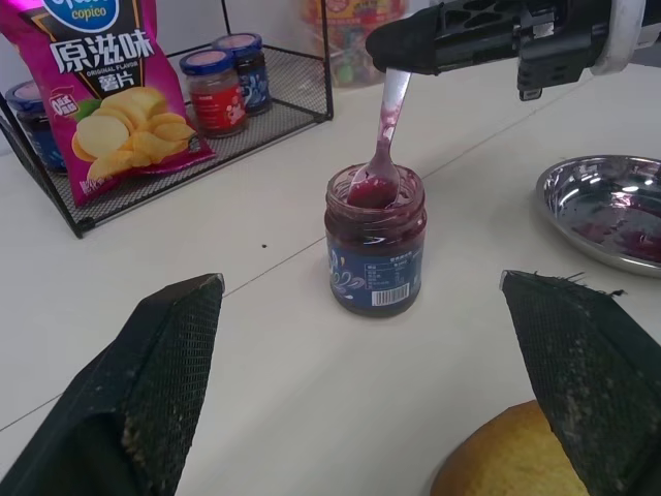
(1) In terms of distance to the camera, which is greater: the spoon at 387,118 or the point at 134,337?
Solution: The spoon at 387,118, it's more distant.
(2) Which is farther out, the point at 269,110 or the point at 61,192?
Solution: The point at 269,110 is further.
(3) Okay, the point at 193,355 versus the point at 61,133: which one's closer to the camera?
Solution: The point at 193,355, I think.
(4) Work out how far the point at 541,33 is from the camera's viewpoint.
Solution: It's roughly 19 cm from the lens.
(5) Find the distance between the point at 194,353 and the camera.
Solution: I'd say 8 cm.
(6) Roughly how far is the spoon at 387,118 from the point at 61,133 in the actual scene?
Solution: 28 cm or so.
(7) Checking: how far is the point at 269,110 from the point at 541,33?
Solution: 38 cm or so.
